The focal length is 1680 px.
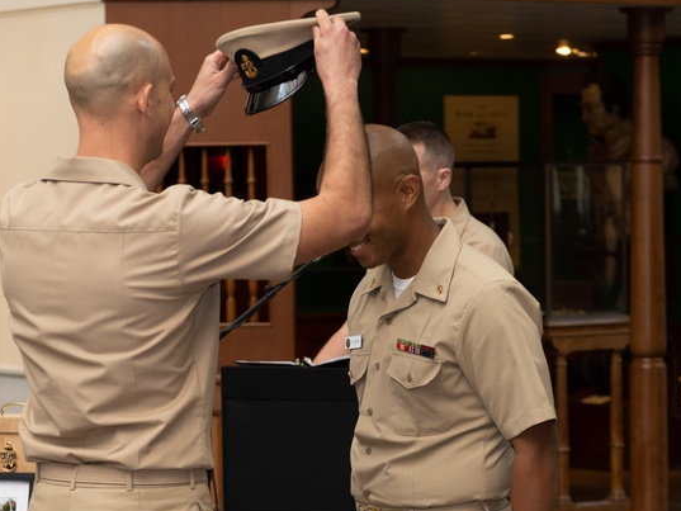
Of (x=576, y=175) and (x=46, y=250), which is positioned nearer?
(x=46, y=250)

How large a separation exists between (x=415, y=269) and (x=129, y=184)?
643mm

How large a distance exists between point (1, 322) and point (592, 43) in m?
4.90

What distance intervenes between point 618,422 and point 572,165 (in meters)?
1.45

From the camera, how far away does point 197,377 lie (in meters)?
2.68

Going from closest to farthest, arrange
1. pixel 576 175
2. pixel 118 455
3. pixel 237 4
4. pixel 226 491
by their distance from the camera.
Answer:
pixel 118 455
pixel 226 491
pixel 237 4
pixel 576 175

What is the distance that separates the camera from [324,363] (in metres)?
4.02

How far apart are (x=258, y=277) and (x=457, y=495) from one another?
1.97ft

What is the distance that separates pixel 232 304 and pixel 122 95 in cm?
498

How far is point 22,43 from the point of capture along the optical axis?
7727 millimetres

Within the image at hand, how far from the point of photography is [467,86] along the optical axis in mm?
12136

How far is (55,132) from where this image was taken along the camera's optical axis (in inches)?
298

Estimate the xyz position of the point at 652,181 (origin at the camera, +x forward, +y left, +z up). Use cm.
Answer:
(858, -159, 37)

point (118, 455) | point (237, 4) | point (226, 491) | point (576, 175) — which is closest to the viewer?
point (118, 455)

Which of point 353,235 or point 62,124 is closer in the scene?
point 353,235

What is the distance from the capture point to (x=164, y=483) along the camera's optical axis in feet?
8.70

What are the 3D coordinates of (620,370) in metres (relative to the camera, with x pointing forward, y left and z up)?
(9.21, -1.53, -0.63)

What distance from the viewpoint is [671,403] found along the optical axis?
11294 millimetres

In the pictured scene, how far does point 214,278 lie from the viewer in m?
2.62

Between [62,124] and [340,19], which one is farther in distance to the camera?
[62,124]

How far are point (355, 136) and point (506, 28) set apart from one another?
7.03 meters

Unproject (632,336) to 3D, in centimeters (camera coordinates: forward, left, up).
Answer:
(864, -150, -42)

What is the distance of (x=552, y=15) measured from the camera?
8.86m
